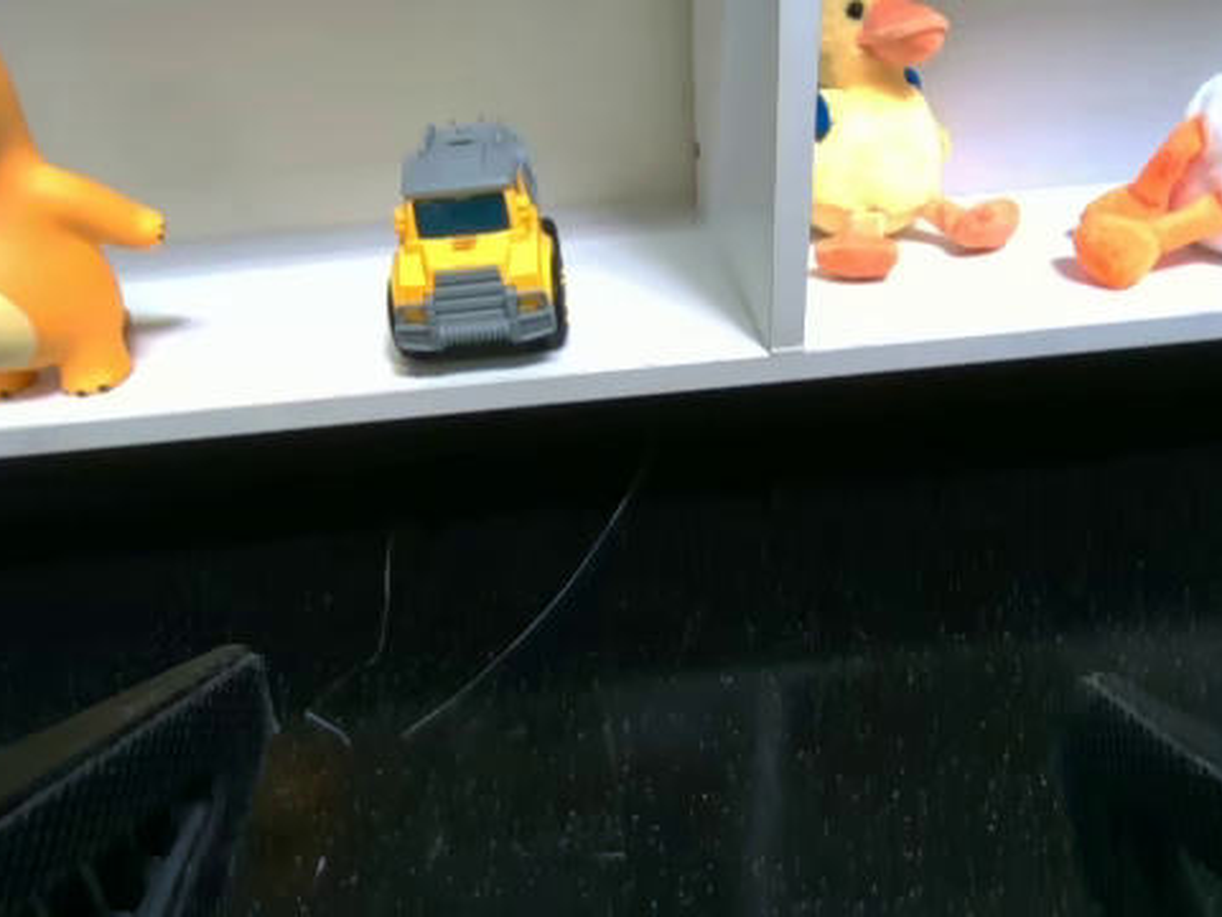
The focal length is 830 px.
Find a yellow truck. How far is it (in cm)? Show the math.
Pixel: (472, 243)
Edge pixels: (398, 243), (555, 233)
Apparent size = sqrt((555 - 398)**2 + (243 - 233)**2) = 157 px
Physical size ~ 5.7 cm
Distance from the camera = focal length * physical size / apparent size = 830 * 5.7 / 157 = 30.1 cm
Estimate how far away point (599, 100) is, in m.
0.433
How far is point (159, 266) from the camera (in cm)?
42.6
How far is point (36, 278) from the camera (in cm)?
27.7
